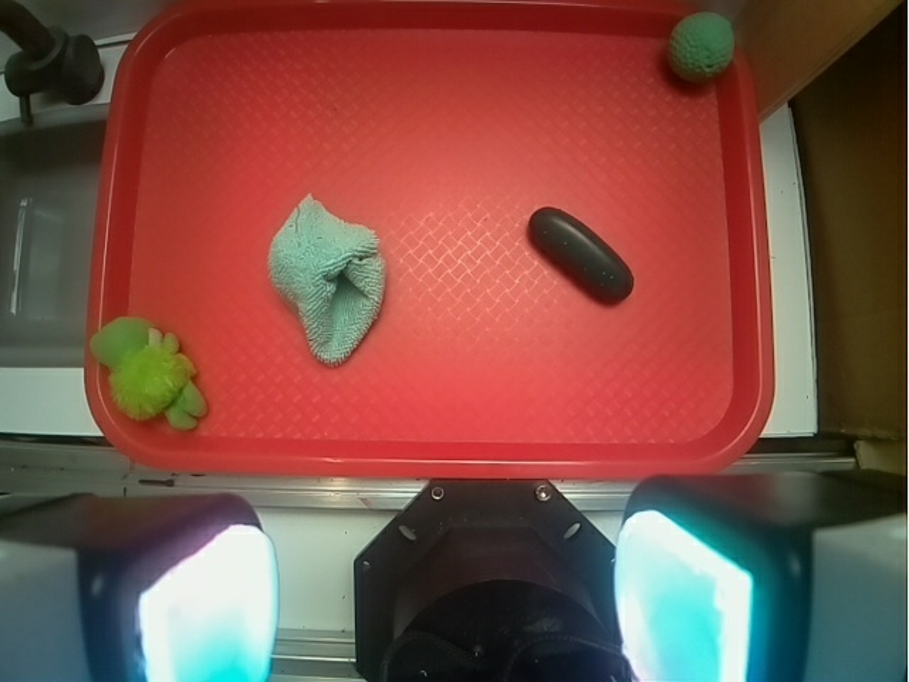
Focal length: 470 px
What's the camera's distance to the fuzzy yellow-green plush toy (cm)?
27.1 cm
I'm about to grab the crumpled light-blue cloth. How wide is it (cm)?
7.3 cm
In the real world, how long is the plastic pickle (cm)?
7.5 cm
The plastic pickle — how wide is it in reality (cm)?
2.9 cm
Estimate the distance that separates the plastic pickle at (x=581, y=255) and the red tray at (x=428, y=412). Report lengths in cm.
13.2 cm
